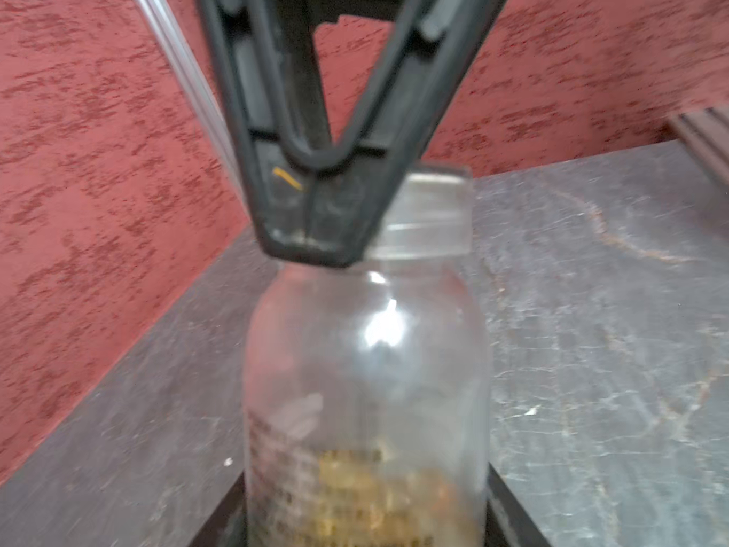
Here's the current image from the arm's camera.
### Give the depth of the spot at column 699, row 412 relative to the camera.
21.9 centimeters.

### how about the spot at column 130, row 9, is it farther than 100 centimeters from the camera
No.

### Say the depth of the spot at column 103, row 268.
51.8 centimeters.

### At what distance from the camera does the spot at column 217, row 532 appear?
7.0 centimeters.

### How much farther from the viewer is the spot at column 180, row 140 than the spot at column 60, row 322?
18.5 centimeters.

